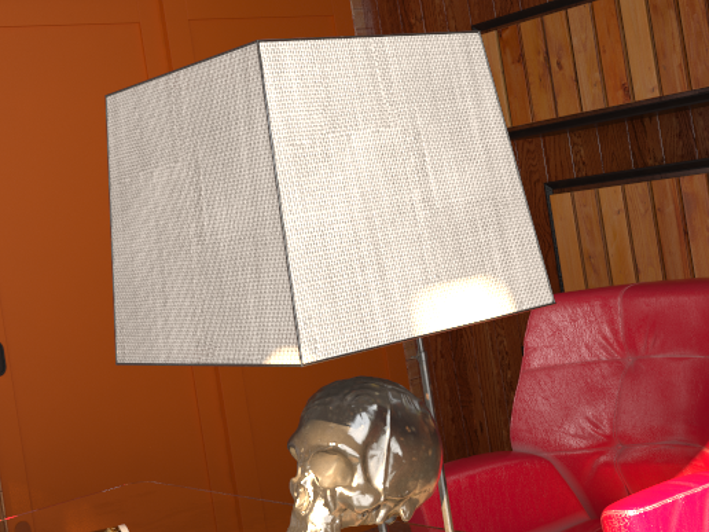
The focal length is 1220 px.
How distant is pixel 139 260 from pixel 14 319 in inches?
109

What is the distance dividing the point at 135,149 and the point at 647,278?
103 inches

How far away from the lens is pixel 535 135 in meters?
3.88

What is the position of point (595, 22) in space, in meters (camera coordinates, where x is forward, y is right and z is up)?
(3.57, 0.70, 0.71)

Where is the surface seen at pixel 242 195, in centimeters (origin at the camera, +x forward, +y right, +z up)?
(105, -10, 6)

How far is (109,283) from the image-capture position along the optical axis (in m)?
4.05

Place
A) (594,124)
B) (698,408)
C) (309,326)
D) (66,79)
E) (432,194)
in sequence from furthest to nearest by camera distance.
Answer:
(66,79)
(594,124)
(698,408)
(432,194)
(309,326)

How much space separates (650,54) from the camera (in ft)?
11.3

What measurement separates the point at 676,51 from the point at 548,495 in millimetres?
1383

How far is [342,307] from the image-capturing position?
1.04m

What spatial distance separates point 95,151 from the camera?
4.04 m

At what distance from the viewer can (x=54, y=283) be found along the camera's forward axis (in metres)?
3.92

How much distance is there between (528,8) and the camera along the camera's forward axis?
149 inches

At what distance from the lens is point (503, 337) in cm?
448

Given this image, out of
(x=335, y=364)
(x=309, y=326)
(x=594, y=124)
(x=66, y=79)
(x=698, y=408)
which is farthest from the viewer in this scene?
(x=335, y=364)

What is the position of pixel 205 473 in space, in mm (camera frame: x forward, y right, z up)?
(4248, -519, -719)

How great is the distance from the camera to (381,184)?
1.08 m

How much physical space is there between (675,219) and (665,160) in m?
0.43

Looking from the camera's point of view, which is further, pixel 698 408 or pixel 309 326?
pixel 698 408

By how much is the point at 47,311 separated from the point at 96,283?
0.66ft

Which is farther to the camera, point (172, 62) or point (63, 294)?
point (172, 62)

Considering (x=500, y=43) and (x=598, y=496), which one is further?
(x=500, y=43)

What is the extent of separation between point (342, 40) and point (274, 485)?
3.47m
